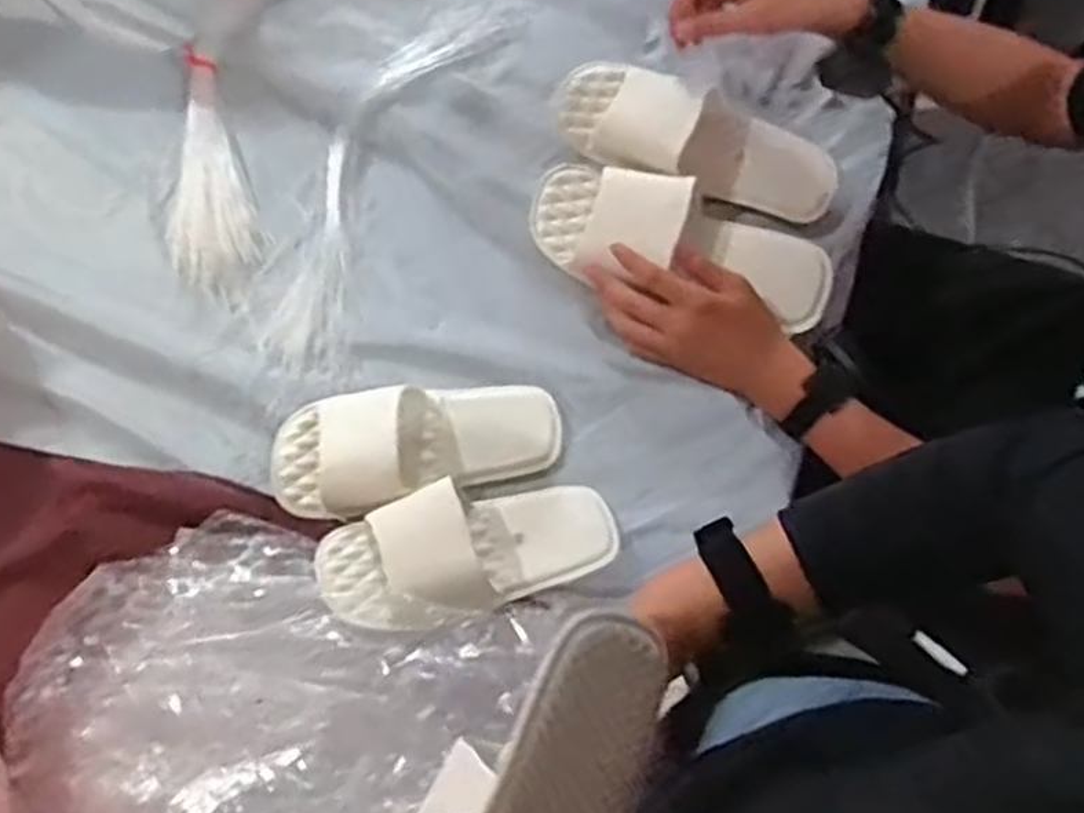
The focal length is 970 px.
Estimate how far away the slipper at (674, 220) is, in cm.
85.9
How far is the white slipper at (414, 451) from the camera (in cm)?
79.4
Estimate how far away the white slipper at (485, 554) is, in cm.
76.6
